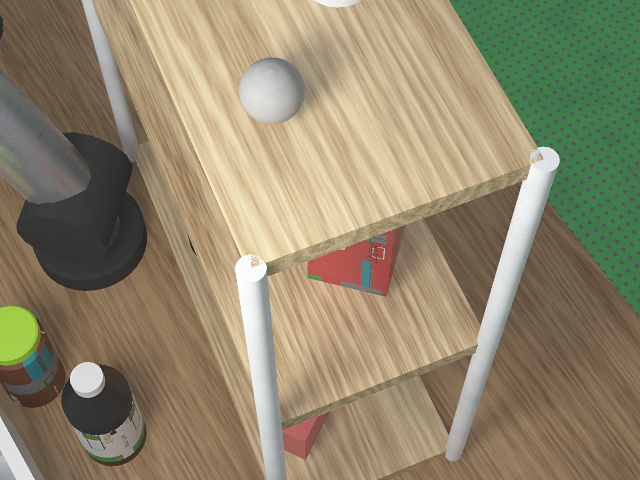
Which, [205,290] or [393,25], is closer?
[393,25]

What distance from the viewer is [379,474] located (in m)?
1.17

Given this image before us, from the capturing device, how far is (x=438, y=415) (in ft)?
3.93

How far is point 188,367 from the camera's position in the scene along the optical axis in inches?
48.97

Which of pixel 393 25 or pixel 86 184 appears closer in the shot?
pixel 393 25

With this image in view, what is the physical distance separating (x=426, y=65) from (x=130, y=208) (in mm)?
633

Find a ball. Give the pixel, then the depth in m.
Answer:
(272, 90), 0.680 m

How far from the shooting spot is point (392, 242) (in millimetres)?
875

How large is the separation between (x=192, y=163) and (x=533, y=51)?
4.629 ft

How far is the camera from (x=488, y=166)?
69.7 centimetres

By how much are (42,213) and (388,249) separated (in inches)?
17.09

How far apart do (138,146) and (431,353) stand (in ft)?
1.82

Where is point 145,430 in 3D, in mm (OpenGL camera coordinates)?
(-180, -197, -1203)

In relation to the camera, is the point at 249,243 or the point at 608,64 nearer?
the point at 249,243

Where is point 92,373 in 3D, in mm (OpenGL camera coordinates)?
(-208, -122, -1066)

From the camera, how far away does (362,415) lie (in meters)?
1.20

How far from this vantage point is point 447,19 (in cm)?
75.0

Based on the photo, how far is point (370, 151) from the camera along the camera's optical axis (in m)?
0.70
